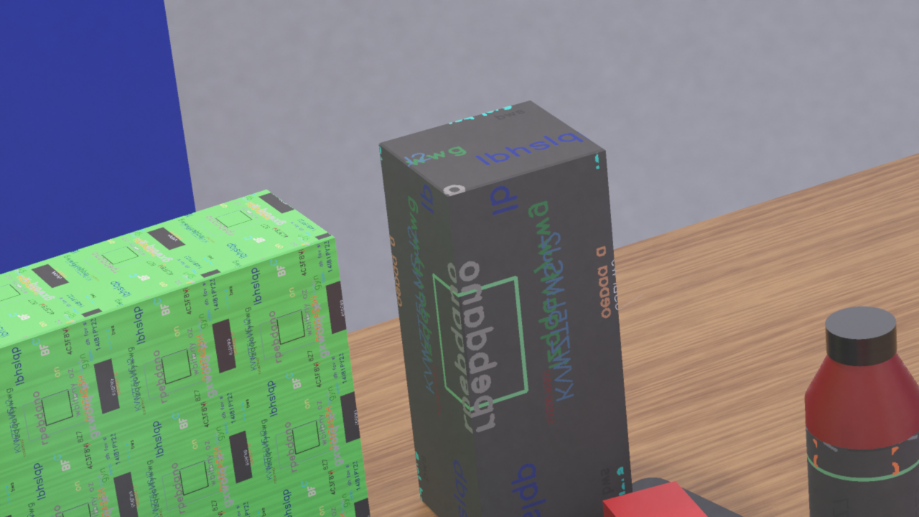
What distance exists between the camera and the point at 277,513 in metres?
1.133

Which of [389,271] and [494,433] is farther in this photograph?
[389,271]

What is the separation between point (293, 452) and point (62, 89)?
62.60 inches

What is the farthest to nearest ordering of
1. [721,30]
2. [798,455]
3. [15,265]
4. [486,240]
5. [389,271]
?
[721,30] → [389,271] → [15,265] → [798,455] → [486,240]

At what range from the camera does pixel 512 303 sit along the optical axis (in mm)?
1194

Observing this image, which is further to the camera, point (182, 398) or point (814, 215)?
point (814, 215)

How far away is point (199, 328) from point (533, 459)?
209mm

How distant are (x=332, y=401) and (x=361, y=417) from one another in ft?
0.817

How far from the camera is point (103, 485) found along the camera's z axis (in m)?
1.085

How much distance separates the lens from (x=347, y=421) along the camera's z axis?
1.136 metres

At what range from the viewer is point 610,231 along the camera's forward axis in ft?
3.950

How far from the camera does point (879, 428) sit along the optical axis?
1160 millimetres

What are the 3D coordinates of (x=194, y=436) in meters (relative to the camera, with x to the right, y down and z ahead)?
(-0.106, 0.071, 1.099)

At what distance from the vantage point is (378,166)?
3.354m

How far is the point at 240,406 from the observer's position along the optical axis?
3.628 ft

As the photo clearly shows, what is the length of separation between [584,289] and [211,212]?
0.178 metres

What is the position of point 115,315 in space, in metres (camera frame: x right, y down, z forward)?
(-0.133, 0.022, 1.062)
